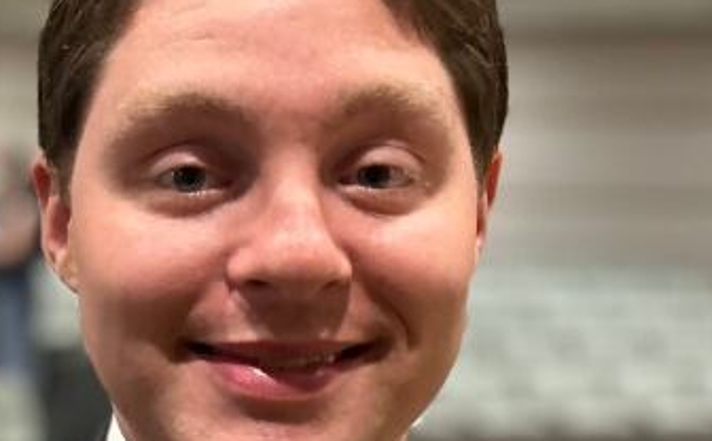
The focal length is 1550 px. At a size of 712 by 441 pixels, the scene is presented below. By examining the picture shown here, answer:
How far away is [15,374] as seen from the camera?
8.50 m

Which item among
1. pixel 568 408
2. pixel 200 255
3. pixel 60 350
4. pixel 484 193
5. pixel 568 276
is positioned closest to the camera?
pixel 200 255

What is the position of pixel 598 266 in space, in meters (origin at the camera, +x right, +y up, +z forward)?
(2.14, -0.40, 13.65)

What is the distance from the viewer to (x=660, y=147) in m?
13.3

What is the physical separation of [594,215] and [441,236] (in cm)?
1280

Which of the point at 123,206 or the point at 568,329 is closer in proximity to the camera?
the point at 123,206

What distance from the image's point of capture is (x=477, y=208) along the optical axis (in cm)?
109

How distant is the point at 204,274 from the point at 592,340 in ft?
30.2

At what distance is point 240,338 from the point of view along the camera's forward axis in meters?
0.94

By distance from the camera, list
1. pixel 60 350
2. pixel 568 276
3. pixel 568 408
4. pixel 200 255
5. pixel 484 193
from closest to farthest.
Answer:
pixel 200 255 < pixel 484 193 < pixel 60 350 < pixel 568 408 < pixel 568 276

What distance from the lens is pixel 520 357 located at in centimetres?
955

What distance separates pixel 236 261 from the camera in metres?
0.94

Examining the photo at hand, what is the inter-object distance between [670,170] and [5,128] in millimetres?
6509

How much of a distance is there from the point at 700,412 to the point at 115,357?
8.35 metres

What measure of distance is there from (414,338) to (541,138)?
505 inches

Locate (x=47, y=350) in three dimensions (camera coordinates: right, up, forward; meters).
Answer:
(-1.40, -0.59, 6.98)

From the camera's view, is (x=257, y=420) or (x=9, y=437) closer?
(x=257, y=420)

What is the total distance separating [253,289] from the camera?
947 mm

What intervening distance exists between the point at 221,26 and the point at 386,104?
114 millimetres

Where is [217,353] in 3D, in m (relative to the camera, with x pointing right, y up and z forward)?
(-0.09, -0.08, 0.96)

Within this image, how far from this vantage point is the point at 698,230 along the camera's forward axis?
13.1 m

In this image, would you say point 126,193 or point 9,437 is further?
point 9,437

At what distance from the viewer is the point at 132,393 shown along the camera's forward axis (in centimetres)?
98
